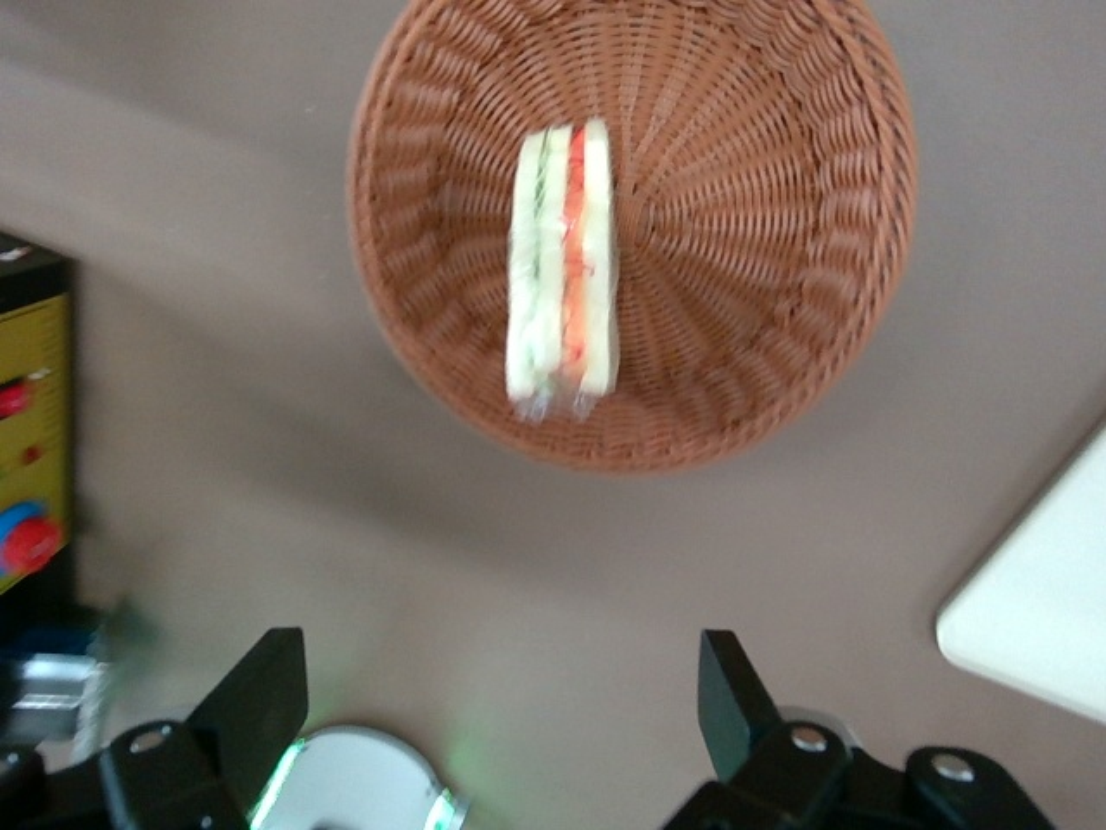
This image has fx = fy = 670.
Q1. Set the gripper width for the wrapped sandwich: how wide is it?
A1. 5.2 centimeters, roughly.

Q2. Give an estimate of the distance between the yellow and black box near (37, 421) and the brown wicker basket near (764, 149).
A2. I'd say 51.1 centimeters.

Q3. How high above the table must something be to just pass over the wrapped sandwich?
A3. Its top is 12.5 centimeters up.

